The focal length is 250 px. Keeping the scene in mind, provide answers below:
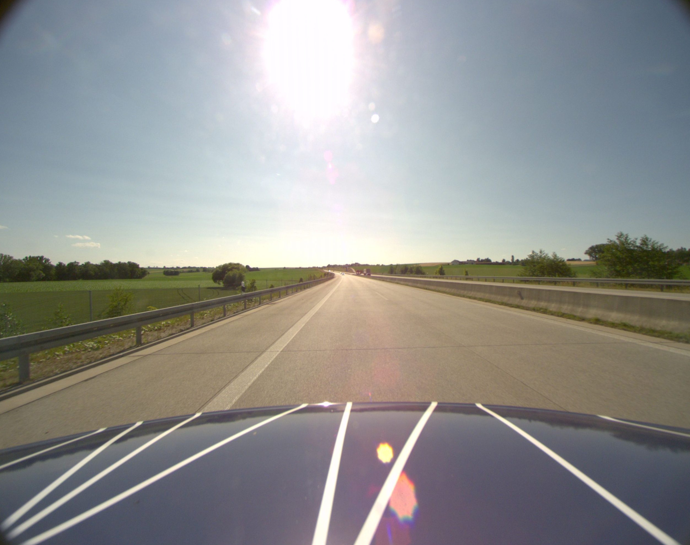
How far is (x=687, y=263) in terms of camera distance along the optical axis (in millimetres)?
18551

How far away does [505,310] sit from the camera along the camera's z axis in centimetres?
996

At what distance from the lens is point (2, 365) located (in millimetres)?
3557

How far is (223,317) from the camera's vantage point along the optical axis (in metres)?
9.78

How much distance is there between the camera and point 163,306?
55355 mm

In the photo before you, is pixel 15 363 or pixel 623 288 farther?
pixel 623 288

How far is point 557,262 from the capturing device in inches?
1181

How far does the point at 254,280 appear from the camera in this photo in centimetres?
3093

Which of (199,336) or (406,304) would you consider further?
(406,304)

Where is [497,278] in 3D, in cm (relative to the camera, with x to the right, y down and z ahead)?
(2006, 84, 3259)

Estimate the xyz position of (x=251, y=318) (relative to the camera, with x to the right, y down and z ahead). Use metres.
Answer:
(-3.76, 1.84, 10.12)

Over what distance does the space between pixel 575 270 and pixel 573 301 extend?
29.8m

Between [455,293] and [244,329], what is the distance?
1300 cm

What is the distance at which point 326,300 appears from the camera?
1588cm

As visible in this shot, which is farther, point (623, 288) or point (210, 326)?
point (623, 288)

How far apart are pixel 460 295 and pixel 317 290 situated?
14009 mm

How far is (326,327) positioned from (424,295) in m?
10.8

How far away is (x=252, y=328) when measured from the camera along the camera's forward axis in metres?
8.02

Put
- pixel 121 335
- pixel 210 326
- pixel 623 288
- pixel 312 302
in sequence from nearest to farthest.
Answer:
1. pixel 121 335
2. pixel 210 326
3. pixel 312 302
4. pixel 623 288

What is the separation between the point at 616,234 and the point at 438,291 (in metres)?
19.1

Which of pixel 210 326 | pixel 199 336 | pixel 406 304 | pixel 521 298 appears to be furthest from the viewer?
pixel 406 304

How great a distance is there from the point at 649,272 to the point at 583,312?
23.2 meters

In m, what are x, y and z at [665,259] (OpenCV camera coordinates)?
(26.98, -1.11, 20.64)
